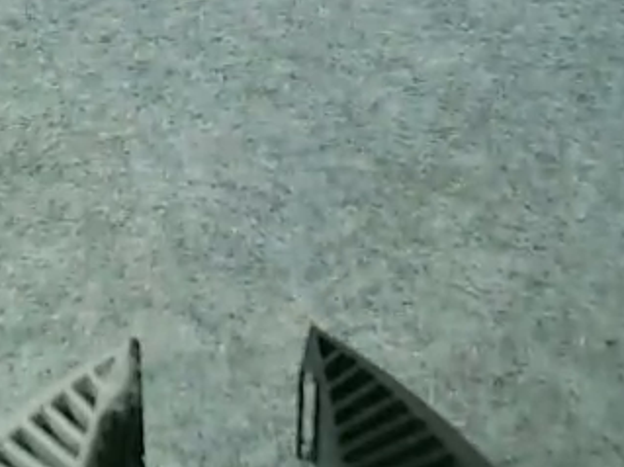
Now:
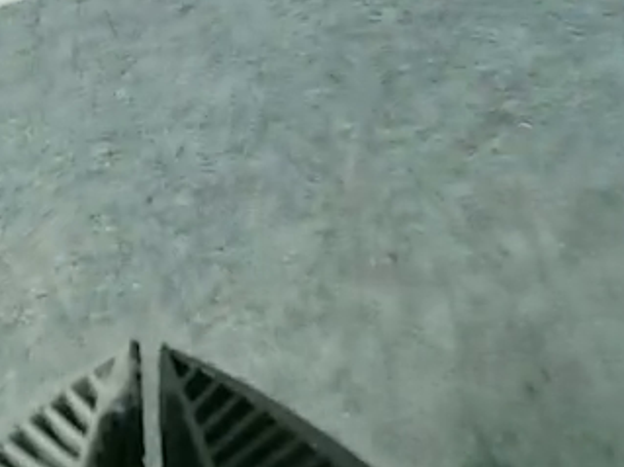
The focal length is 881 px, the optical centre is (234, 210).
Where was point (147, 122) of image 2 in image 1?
[344, 57]
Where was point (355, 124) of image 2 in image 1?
[597, 162]
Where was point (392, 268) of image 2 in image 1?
[606, 358]
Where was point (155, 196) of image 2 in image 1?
[331, 147]
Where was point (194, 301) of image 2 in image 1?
[344, 293]
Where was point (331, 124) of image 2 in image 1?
[567, 150]
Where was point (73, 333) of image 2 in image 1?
[187, 267]
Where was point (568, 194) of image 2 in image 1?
out of view
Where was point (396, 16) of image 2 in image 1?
out of view
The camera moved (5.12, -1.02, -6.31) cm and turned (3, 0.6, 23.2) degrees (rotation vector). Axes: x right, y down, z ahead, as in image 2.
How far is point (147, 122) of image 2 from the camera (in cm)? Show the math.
In image 1: (344, 57)
Lens distortion: small
Corrected for the turn = (344, 57) rotated by (-3, -0.6, -23.2) degrees = (275, 74)
Parallax in x = 275 - 147 = 128 px
Pixels from centre = 275 - 234 = 41 px
Depth = (focal length · move right - pixels from centre · move ahead) / parallax = (881 · 5.12 - 41 · (-6.31)) / 128 = (4510.72 - (-258.71)) / 128 = 4769.43 / 128 = 37.3 cm
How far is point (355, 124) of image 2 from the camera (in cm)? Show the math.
In image 1: (597, 162)
Lens distortion: small
Corrected for the turn = (597, 162) rotated by (-3, -0.6, -23.2) degrees = (546, 71)
Parallax in x = 546 - 355 = 191 px
Pixels from centre = 546 - 234 = 312 px
Depth = (focal length · move right - pixels from centre · move ahead) / parallax = (881 · 5.12 - 312 · (-6.31)) / 191 = (4510.72 - (-1968.72)) / 191 = 6479.44 / 191 = 33.9 cm
